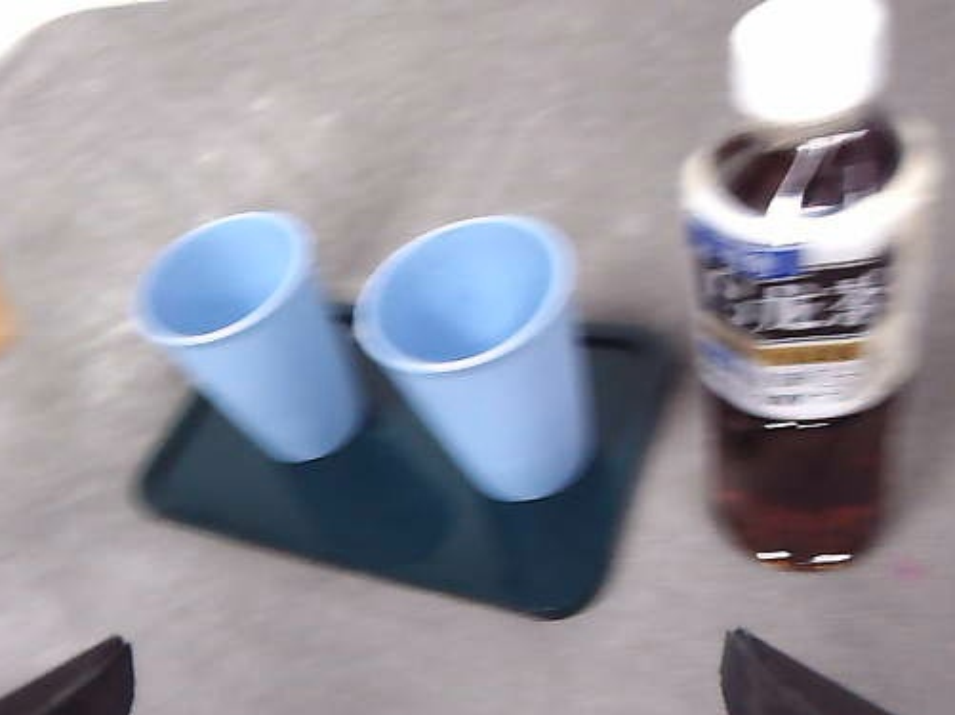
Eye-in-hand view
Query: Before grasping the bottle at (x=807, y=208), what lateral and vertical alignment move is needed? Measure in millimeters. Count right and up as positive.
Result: (92, 52)
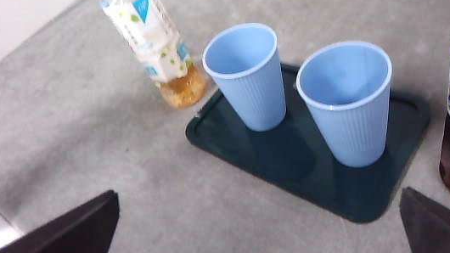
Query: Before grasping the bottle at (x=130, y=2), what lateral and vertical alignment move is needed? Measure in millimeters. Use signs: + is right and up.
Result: (-140, 29)
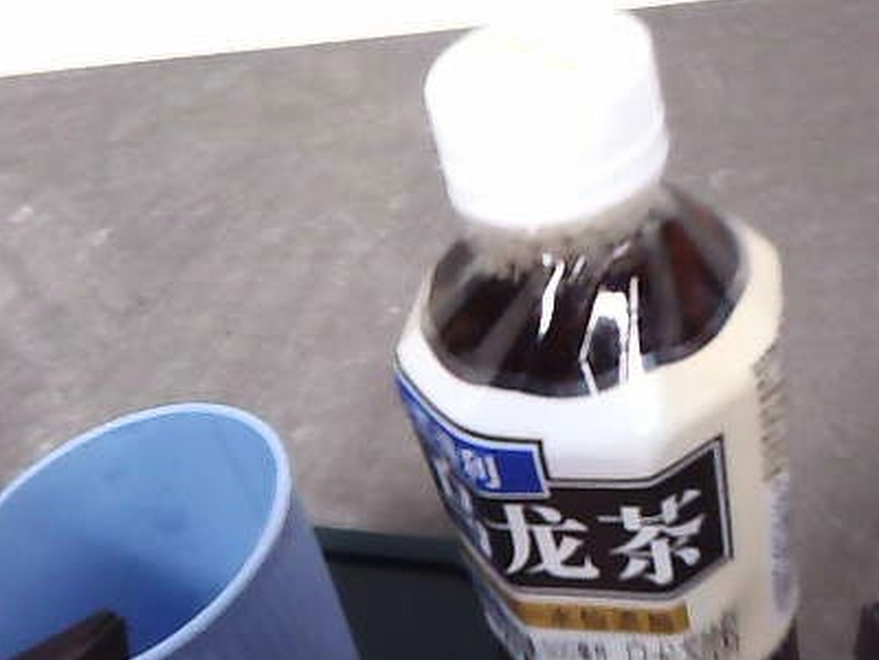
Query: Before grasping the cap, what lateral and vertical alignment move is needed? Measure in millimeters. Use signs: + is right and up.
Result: (5, 62)
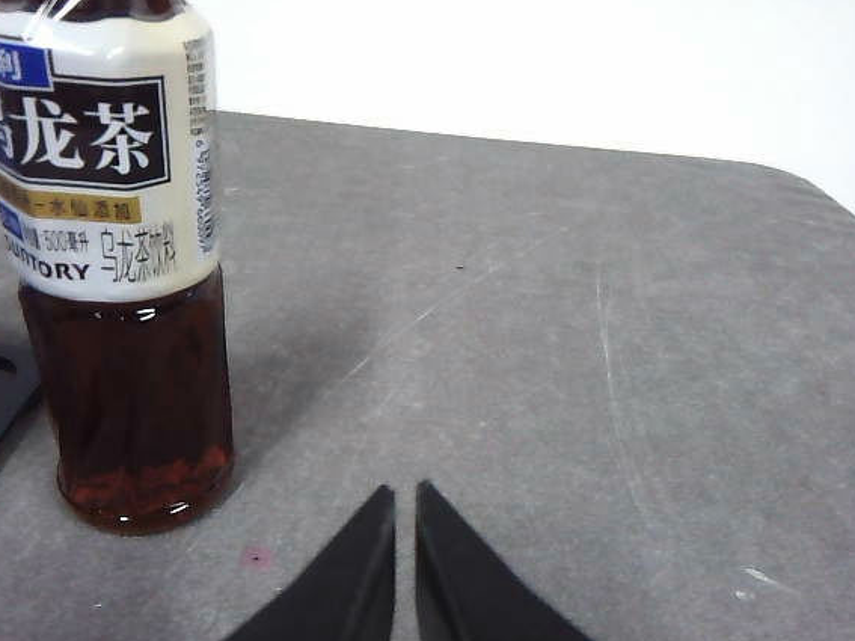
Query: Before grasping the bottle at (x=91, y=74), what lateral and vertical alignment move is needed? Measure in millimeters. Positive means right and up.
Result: (-67, 73)
